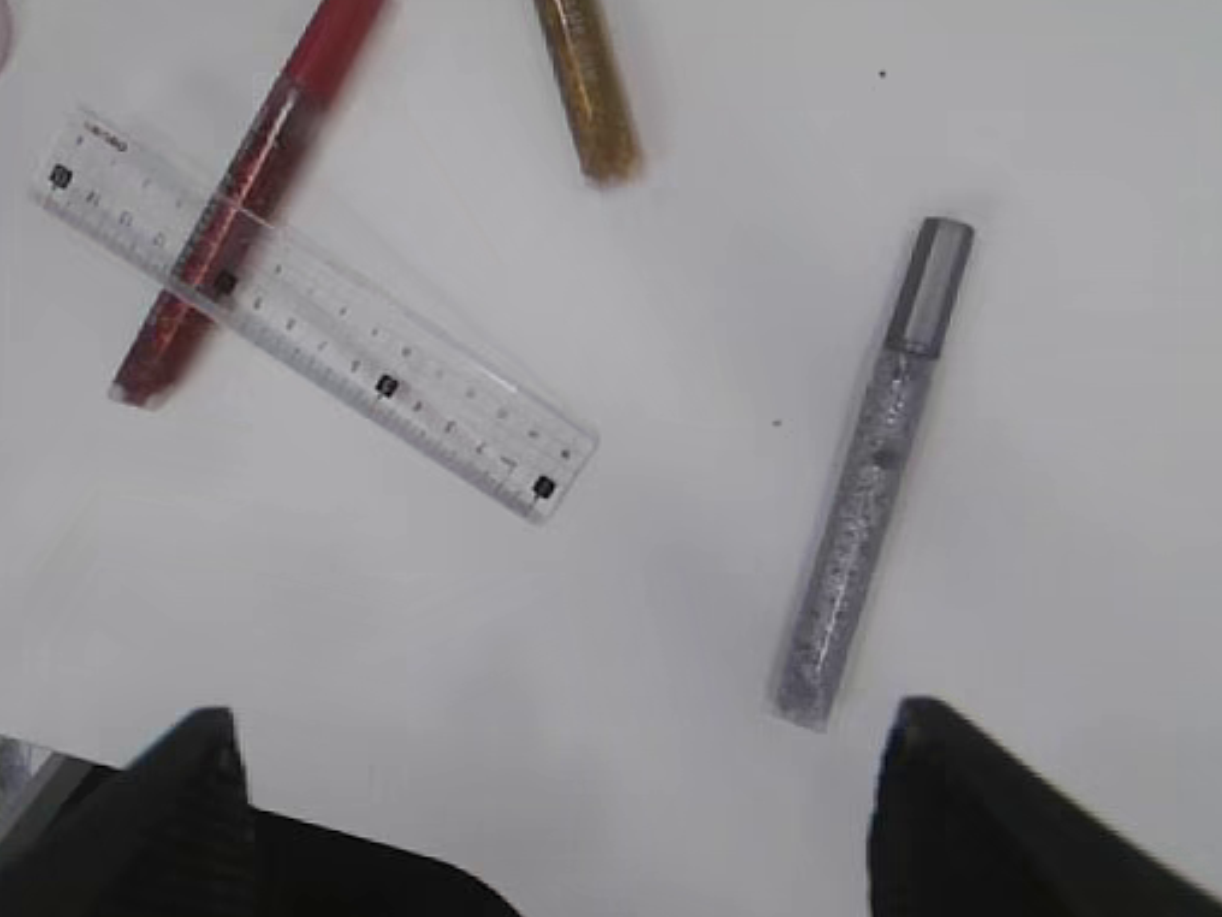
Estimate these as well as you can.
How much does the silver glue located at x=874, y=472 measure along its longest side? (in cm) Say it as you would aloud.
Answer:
thirteen centimetres
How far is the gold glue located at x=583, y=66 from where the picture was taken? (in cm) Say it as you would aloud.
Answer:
twenty-nine centimetres
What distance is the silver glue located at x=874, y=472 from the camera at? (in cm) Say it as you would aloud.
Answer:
twenty-nine centimetres
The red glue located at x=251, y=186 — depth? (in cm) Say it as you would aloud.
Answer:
thirty-one centimetres
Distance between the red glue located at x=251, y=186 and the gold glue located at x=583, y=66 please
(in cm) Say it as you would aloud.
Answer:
nine centimetres
